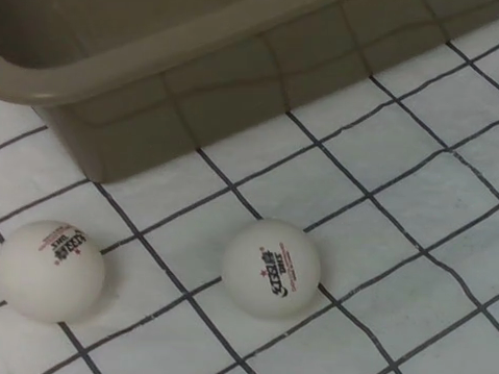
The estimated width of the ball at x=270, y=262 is 3.9 centimetres.
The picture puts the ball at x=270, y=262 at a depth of 36.2 centimetres.
